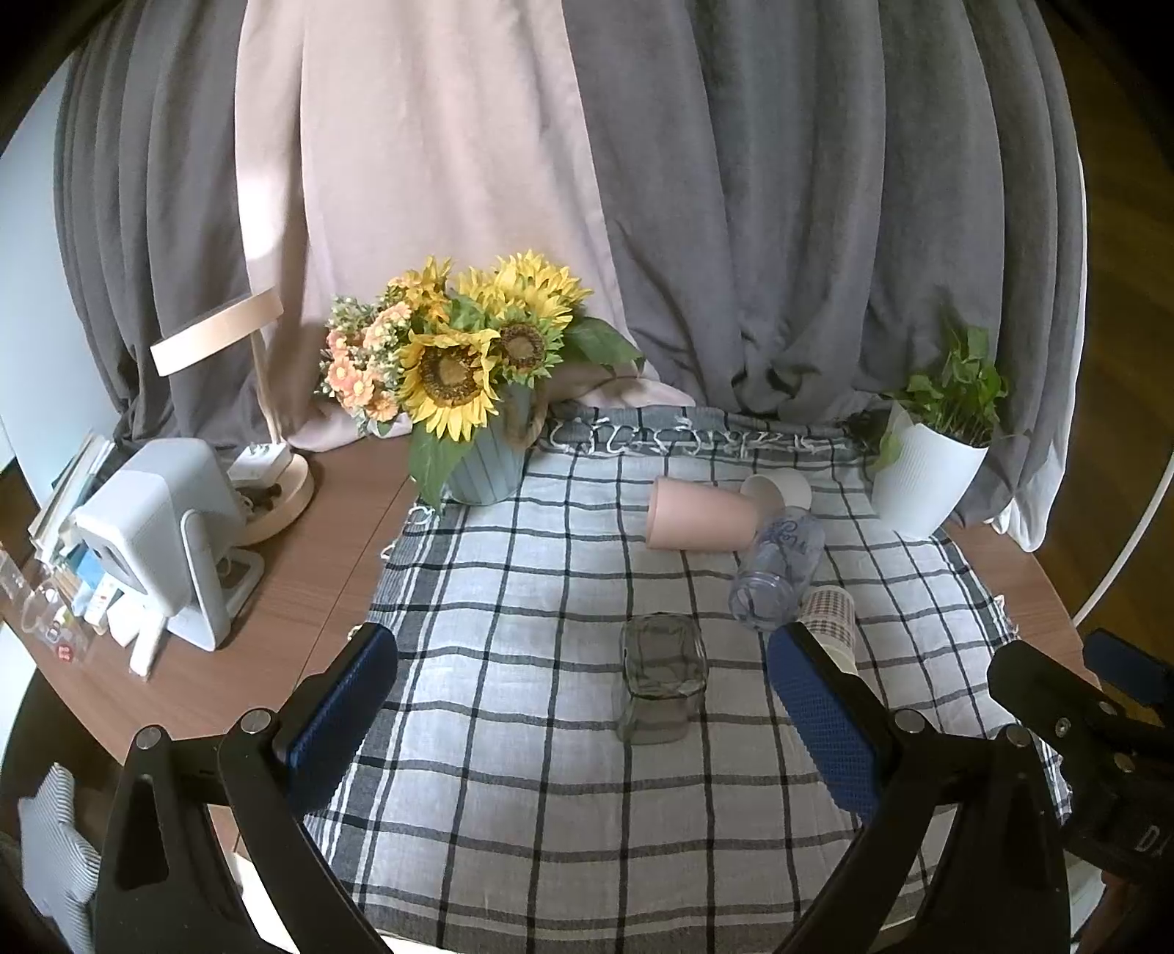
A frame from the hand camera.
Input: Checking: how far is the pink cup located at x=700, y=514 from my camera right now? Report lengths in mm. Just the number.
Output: 428
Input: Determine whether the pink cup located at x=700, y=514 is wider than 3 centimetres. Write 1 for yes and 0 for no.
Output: 1
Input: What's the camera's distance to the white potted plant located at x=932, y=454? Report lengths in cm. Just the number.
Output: 38.7
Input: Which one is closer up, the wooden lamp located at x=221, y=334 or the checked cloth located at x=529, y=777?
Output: checked cloth
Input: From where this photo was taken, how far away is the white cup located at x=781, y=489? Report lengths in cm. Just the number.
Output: 44.1
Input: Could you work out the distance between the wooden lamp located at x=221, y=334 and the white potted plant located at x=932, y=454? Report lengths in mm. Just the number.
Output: 773
